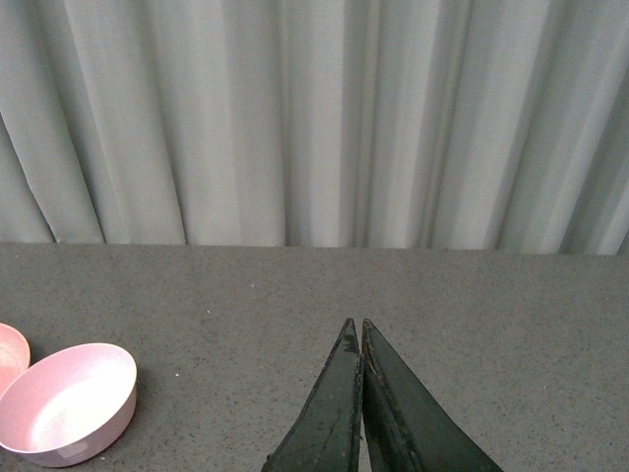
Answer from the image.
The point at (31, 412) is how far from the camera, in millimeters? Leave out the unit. 382
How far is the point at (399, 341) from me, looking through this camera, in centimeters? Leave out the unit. 49.2
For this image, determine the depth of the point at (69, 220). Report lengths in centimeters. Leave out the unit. 66.2
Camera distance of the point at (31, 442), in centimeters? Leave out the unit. 36.6
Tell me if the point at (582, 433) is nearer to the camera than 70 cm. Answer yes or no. Yes
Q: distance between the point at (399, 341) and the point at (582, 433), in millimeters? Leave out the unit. 203
